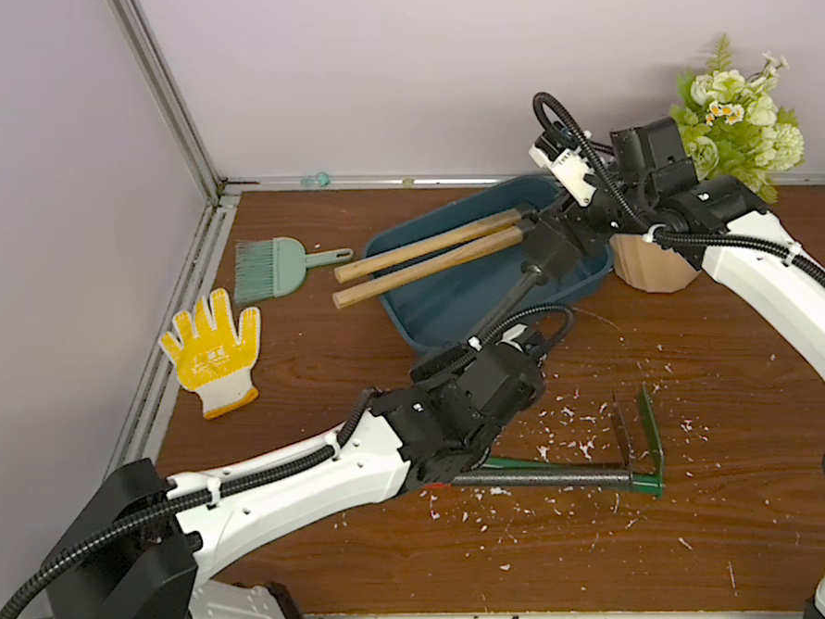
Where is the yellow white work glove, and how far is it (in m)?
(216, 361), 1.004 m
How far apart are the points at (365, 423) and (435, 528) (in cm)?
36.0
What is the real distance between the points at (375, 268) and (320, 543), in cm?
38.0
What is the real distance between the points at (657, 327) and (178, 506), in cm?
76.7
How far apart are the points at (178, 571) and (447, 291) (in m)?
0.74
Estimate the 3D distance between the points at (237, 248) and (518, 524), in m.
0.65
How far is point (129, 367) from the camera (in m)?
1.05
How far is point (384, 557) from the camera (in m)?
0.83
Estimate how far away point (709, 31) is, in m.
1.02
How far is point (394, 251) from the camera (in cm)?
103.9
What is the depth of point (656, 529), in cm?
84.7
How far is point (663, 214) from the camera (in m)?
0.63
